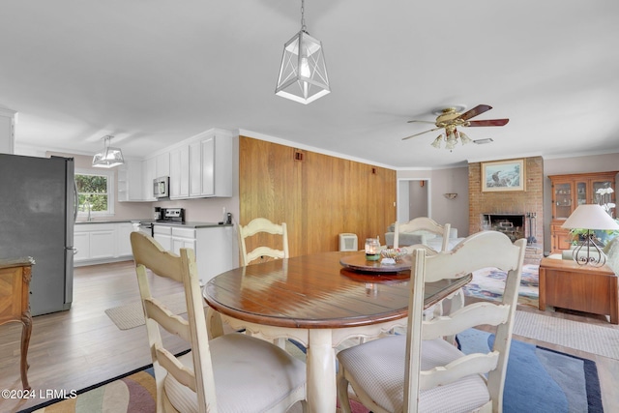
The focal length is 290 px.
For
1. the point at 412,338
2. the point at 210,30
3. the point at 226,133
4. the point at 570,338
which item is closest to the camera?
the point at 412,338

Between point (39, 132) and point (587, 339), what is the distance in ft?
23.0

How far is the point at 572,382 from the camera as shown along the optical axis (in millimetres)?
1824

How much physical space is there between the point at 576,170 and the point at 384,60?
6.42m

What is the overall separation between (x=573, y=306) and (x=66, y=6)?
16.1ft

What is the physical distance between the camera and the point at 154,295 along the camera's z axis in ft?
12.2

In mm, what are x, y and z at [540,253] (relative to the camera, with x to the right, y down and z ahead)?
(4781, 982, 5922)

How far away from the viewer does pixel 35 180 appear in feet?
9.87

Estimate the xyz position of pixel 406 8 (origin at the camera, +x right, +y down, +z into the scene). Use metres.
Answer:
(0.57, -1.17, 1.68)

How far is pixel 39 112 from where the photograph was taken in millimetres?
3426

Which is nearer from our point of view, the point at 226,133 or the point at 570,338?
the point at 570,338

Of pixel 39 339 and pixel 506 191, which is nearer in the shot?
pixel 39 339

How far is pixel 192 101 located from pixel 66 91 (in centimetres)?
117

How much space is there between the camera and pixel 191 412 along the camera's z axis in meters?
0.92

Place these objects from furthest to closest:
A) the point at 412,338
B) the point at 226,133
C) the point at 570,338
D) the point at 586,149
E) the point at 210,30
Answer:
the point at 586,149 > the point at 226,133 > the point at 570,338 > the point at 210,30 > the point at 412,338

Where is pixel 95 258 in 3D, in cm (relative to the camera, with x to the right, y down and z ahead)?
(-420, 102, 560)

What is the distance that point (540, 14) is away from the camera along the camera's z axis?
1760 mm

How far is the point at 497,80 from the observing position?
104 inches

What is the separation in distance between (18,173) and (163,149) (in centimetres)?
265

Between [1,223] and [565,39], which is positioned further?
[1,223]

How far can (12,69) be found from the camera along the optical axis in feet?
7.77

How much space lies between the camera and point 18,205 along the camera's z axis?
292 cm

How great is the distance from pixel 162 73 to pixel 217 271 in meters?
2.65
